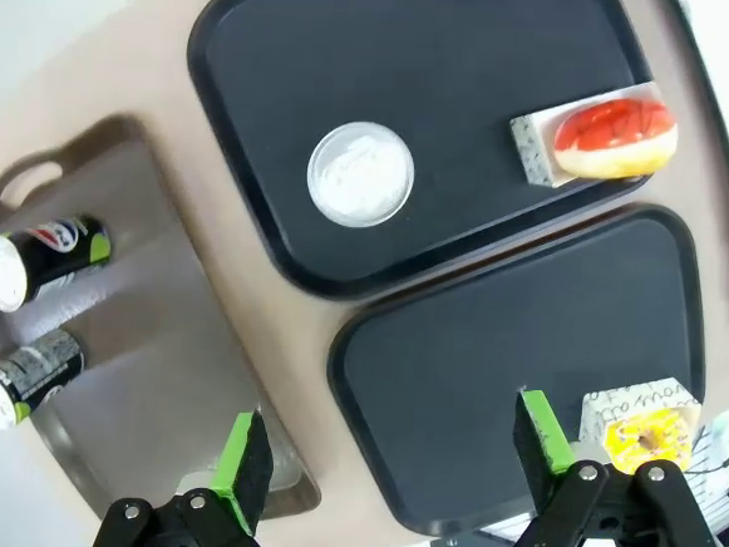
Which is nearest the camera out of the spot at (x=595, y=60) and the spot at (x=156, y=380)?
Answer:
the spot at (x=595, y=60)
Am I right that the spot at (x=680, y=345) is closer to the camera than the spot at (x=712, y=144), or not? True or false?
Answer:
false
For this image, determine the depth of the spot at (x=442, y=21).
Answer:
about 30 cm
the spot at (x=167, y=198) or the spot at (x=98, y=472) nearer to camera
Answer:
the spot at (x=167, y=198)
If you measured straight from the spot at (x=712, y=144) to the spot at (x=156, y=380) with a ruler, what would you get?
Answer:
about 56 cm
